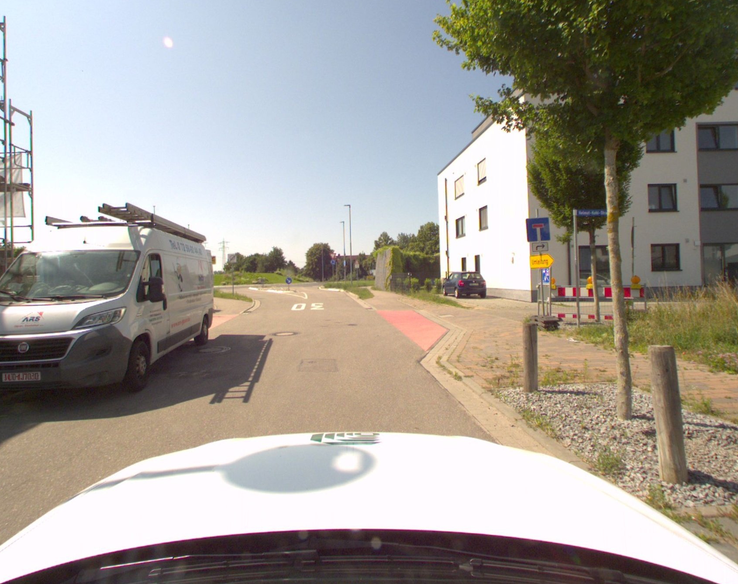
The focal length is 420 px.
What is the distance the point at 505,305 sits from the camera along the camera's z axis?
1853cm

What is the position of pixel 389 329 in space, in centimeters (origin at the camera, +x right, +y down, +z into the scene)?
(50, 100, 1178)

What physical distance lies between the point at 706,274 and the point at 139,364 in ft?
81.5

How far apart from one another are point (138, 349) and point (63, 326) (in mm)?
950

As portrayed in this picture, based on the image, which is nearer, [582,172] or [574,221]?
[582,172]

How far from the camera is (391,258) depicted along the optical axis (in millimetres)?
36454

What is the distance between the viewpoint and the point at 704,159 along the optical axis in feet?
69.6

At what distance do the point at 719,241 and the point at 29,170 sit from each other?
28.0 meters

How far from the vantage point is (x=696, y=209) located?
21246 mm

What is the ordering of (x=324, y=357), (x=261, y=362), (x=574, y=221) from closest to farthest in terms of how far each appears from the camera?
1. (x=261, y=362)
2. (x=324, y=357)
3. (x=574, y=221)

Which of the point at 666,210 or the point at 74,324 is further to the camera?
the point at 666,210

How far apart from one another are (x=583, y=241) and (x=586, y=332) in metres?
12.9

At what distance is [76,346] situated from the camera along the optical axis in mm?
4741

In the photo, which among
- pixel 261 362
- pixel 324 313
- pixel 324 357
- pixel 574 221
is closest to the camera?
pixel 261 362

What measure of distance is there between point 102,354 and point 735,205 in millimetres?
28519

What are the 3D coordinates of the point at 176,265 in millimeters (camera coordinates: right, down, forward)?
(-3549, -472, 7475)

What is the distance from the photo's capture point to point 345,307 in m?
19.5

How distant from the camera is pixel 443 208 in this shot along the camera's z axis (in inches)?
1385

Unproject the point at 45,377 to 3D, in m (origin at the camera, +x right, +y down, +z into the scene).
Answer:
(-3.69, 0.95, 4.60)

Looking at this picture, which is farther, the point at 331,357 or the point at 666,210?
the point at 666,210

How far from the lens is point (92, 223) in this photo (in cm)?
668

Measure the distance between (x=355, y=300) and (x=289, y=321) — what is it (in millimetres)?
11455

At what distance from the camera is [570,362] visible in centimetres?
701
